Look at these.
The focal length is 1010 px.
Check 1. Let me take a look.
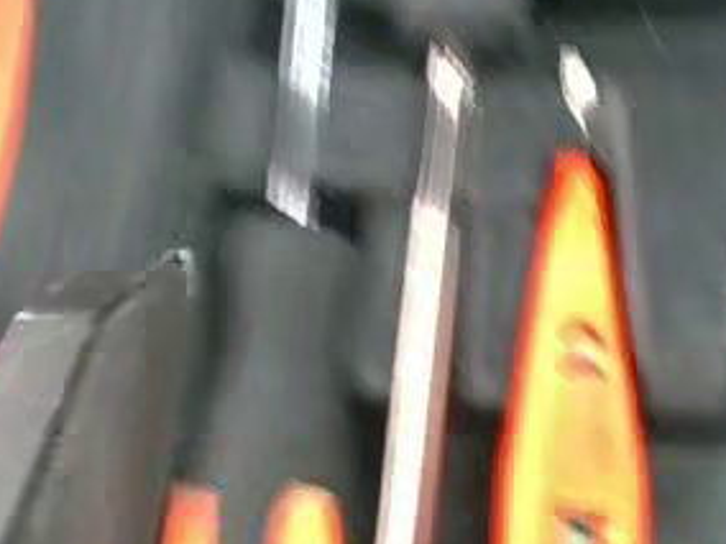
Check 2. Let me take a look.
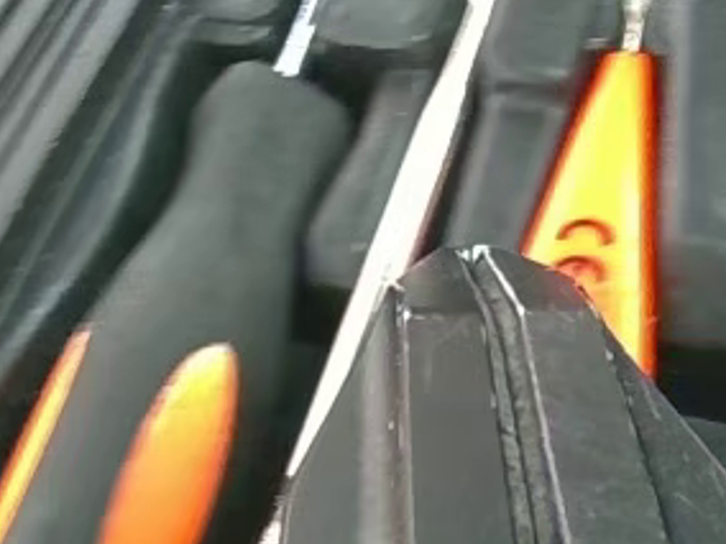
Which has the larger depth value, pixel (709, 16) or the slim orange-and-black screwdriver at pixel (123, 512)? Of pixel (709, 16) and the slim orange-and-black screwdriver at pixel (123, 512), the one with the larger depth is pixel (709, 16).
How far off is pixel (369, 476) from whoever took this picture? From the lens, pixel (369, 476) is about 2.6 inches away.
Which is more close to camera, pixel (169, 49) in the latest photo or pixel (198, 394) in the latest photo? Measured from the camera, the closer of pixel (169, 49) in the latest photo and pixel (198, 394) in the latest photo is pixel (198, 394) in the latest photo.
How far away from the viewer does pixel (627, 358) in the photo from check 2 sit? Along the camera's viewing axis, pixel (627, 358) in the photo from check 2 is 3.0 inches out.
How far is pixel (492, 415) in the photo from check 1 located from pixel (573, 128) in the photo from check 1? Measured point to point, pixel (492, 415) in the photo from check 1 and pixel (573, 128) in the photo from check 1 are 1.8 inches apart.
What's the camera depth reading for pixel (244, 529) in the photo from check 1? From where the picture was taken, pixel (244, 529) in the photo from check 1 is about 5.3 inches away.
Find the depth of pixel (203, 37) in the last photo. From the lens, pixel (203, 37) in the last photo is about 5.3 inches away.
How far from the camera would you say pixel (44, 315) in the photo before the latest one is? Looking through the camera, pixel (44, 315) in the photo before the latest one is about 4.7 inches away.
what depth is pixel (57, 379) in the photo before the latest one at From where the picture was taken, pixel (57, 379) in the photo before the latest one is about 3.9 inches away.
